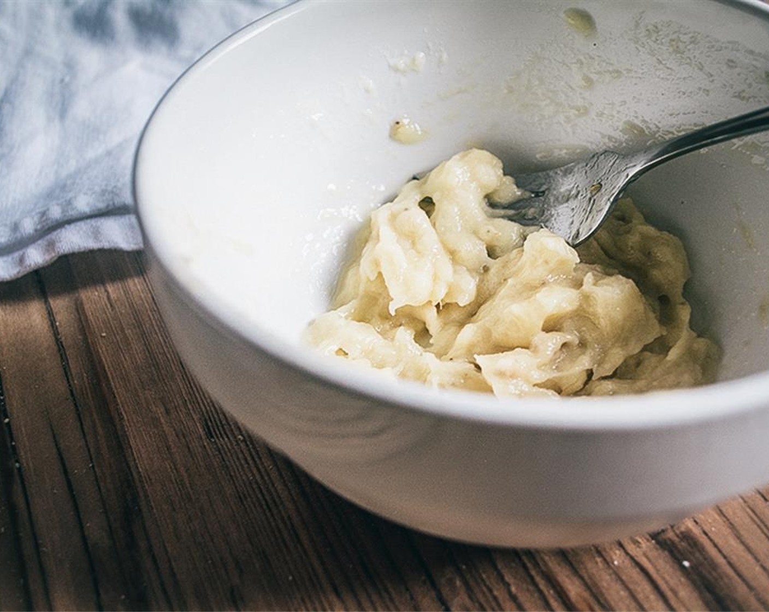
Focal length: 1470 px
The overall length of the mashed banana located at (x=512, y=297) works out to 85mm.
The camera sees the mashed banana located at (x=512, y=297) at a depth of 329mm.
